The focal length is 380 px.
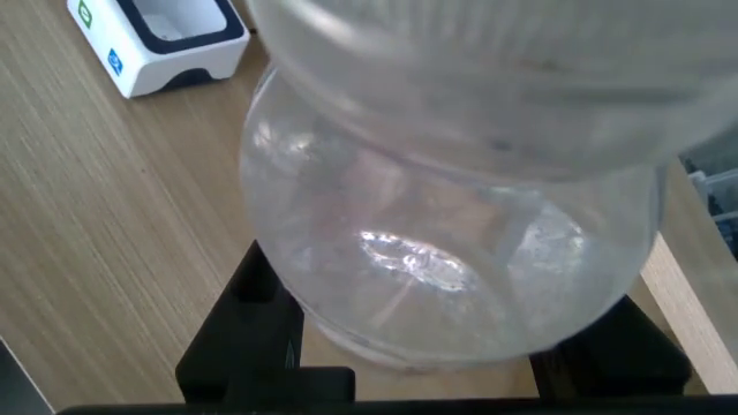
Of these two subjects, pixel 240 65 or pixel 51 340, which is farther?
pixel 240 65

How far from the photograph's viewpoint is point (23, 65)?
29.4 centimetres

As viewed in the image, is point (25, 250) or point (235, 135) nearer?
point (25, 250)

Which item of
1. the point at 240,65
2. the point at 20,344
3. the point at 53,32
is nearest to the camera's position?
the point at 20,344

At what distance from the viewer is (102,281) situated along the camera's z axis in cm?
28.4

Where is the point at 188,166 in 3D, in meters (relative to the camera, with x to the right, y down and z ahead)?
(-0.171, -0.038, 0.355)

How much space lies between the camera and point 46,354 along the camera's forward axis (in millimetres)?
252

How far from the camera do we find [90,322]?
27.2cm

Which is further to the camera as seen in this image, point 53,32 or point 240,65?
point 240,65

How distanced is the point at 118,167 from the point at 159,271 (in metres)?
0.095

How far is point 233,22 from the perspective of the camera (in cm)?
35.4

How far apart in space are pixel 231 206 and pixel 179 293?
0.094 m

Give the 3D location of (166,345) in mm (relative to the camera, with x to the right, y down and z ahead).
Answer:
(-161, 110, 298)

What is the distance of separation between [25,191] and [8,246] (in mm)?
41

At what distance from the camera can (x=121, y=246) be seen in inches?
11.78

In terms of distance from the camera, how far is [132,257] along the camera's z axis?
0.989 ft

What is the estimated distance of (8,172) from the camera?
0.269m

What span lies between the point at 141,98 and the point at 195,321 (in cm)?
20.9

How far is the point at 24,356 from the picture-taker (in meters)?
0.245

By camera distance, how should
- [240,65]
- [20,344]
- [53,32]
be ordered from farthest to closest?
[240,65]
[53,32]
[20,344]

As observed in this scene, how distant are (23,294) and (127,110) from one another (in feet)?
0.552

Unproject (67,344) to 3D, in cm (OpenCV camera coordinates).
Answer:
(-21.0, 9.5, 26.0)

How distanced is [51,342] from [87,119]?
17.6 centimetres
